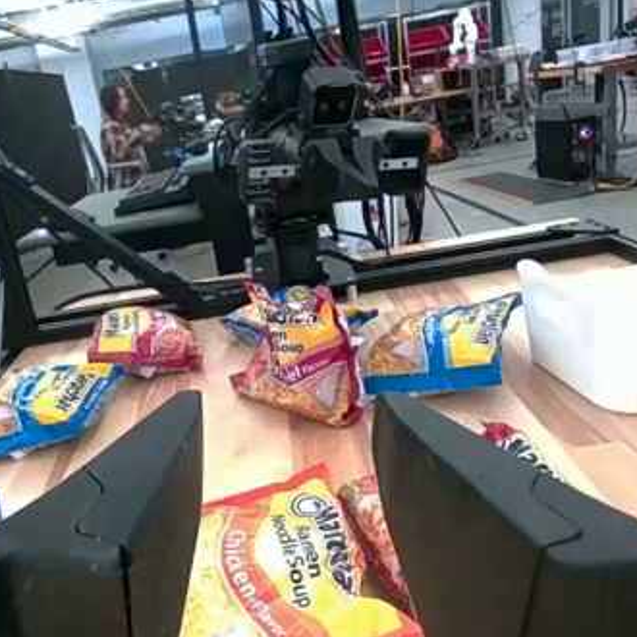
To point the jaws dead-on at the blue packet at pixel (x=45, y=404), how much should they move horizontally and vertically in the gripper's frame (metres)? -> Left: 0.167 metres and down: 0.199 metres.
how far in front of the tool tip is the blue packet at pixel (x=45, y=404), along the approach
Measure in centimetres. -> Around 36.2 centimetres.
